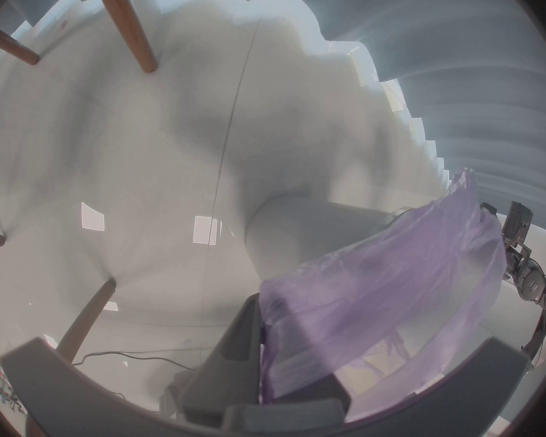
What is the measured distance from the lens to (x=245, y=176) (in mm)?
298

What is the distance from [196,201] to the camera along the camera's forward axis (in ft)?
0.893

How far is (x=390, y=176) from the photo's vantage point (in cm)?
49.1

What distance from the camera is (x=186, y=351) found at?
0.344m

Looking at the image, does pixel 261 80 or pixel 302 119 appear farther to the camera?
pixel 302 119

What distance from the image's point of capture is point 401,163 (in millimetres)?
509

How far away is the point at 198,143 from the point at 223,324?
0.417m

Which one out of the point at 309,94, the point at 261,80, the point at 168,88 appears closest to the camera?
the point at 168,88

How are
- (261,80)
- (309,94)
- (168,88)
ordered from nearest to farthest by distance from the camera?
(168,88), (261,80), (309,94)

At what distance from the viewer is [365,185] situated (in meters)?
0.443

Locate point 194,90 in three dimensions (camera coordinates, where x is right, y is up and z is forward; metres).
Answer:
(-0.133, 0.220, 0.215)

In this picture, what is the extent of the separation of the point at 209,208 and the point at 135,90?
0.252 metres

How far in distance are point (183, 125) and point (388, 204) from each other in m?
0.649

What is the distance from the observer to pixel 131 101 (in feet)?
0.576

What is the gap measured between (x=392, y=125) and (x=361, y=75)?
0.665 ft

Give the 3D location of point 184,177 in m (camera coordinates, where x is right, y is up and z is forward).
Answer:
(-0.152, 0.069, 0.252)

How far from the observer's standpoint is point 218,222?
0.980 feet

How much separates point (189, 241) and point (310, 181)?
28.1cm

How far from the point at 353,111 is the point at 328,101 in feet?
0.295

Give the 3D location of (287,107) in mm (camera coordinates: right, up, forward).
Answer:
(32, 225, 292)

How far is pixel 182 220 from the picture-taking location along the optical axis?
269 millimetres

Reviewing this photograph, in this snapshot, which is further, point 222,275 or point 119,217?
point 222,275

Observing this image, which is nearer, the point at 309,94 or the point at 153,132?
the point at 153,132
